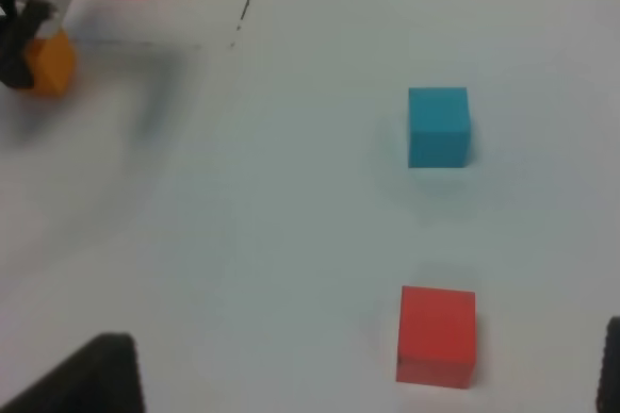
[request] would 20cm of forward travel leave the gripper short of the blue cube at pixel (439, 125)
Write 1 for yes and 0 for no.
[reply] 1
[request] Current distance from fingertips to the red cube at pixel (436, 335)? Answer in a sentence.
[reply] Measured at the fingertips, my distance to the red cube at pixel (436, 335) is 22.1cm.
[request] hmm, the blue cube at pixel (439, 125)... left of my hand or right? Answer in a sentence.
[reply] To grasp the blue cube at pixel (439, 125), the jaws have to slide right.
